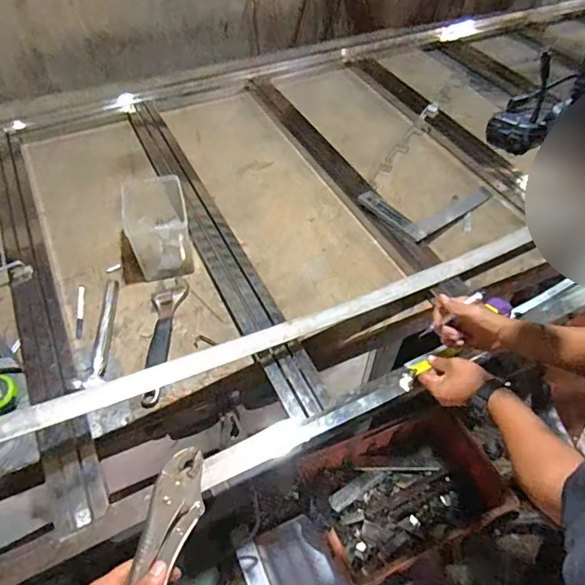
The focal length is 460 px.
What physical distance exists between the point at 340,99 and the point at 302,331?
96.0cm

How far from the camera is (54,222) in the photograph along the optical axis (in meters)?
1.146

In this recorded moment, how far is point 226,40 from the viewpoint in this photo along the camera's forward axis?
2.195m

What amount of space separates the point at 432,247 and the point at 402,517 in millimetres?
863

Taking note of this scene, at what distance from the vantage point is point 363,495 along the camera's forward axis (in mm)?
1450

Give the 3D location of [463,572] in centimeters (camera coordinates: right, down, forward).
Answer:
(51.2, 83.8, 138.8)

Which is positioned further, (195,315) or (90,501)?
(195,315)

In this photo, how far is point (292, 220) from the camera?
1.148 meters

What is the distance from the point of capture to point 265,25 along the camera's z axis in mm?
2217

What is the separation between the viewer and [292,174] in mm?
1269

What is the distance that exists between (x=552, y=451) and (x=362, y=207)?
29.20 inches

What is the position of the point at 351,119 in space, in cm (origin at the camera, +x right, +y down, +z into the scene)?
(18.2, -53.2, 142.8)

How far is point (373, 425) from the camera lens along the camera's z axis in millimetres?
1484

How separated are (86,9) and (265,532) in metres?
2.165

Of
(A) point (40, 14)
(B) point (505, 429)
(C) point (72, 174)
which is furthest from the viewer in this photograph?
(A) point (40, 14)

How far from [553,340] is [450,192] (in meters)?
0.588

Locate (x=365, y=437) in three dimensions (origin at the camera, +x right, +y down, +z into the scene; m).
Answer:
(0.235, 0.467, 1.488)

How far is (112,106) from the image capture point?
4.705ft

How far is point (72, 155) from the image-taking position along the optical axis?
4.303ft

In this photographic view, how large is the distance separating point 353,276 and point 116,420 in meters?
0.563

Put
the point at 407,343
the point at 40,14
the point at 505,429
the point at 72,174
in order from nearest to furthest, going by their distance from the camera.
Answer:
1. the point at 505,429
2. the point at 407,343
3. the point at 72,174
4. the point at 40,14

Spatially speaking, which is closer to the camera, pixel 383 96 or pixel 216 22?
pixel 383 96

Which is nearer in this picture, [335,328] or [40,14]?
[335,328]
